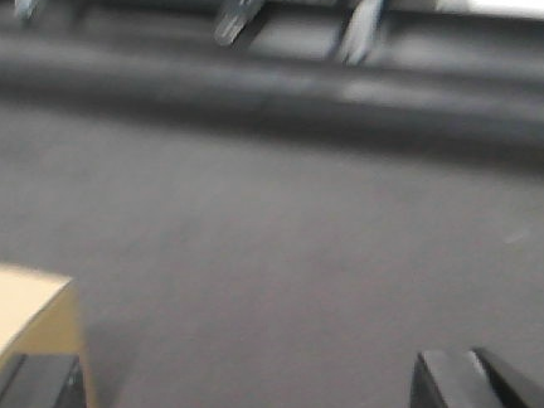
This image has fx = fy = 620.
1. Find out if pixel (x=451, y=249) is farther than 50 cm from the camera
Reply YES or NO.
YES
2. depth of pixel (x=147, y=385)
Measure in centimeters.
~52.2 cm
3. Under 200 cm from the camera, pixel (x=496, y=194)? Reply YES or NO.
YES
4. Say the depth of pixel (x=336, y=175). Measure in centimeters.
~85.9 cm
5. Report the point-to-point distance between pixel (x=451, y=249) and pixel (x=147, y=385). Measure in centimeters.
~37.5 cm
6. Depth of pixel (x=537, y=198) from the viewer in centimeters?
~81.9 cm
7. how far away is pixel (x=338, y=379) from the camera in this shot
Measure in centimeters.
~53.9 cm
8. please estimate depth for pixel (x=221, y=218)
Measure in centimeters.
~75.1 cm
